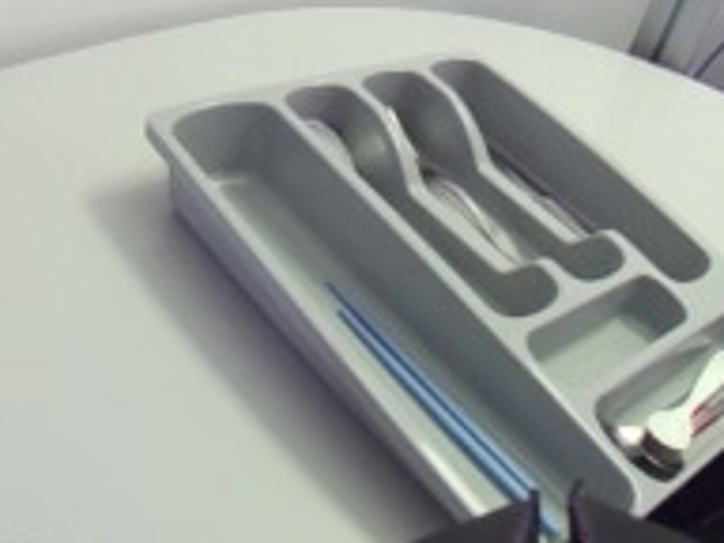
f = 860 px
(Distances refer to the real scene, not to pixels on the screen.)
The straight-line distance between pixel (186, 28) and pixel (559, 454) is 497 millimetres.
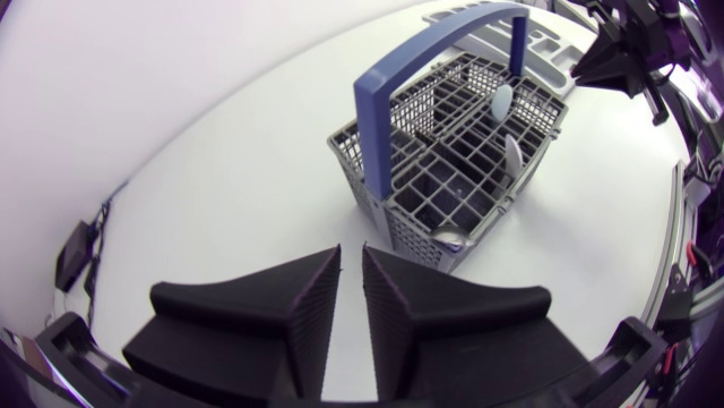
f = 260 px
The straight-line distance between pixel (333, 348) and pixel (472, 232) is 190 millimetres.
